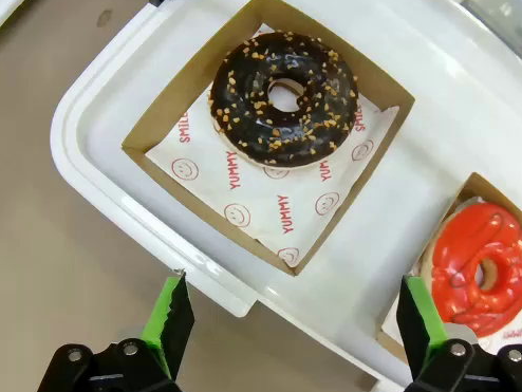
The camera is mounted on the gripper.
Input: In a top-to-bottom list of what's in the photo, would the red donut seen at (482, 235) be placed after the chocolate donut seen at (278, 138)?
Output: yes
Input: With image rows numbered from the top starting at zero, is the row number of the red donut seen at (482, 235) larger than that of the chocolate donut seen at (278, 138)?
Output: yes
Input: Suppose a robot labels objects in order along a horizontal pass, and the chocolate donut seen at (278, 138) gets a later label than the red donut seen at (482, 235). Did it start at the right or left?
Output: right
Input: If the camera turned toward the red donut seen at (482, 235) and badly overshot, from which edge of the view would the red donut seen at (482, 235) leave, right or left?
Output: left
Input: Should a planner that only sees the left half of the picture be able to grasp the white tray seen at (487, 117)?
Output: no
